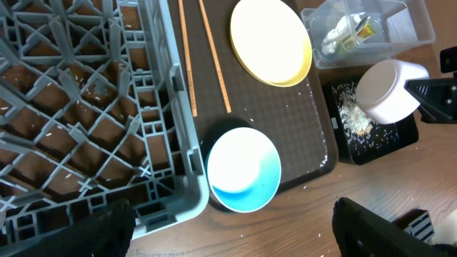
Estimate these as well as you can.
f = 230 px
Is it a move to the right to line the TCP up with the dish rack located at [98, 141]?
No.

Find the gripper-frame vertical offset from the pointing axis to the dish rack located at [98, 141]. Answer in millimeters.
71 mm down.

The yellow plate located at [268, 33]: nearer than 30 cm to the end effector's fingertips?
No.

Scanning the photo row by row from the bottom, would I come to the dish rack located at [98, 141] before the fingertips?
No.

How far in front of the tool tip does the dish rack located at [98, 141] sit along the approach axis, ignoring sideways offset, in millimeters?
184 mm.

